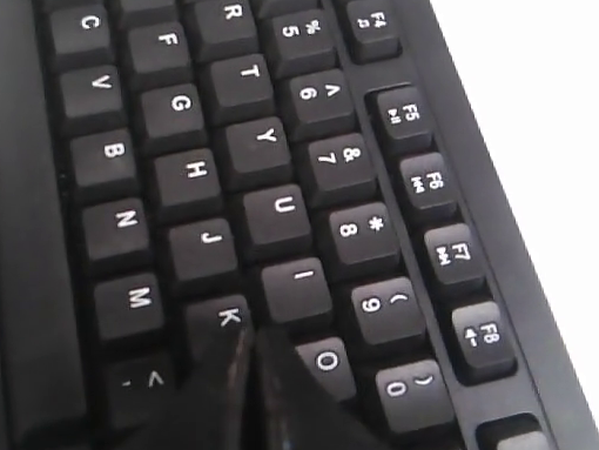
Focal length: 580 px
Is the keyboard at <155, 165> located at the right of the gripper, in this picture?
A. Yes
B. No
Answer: B
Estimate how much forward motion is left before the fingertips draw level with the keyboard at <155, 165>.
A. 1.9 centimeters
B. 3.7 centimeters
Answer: B
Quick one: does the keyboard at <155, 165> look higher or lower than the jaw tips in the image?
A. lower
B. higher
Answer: B
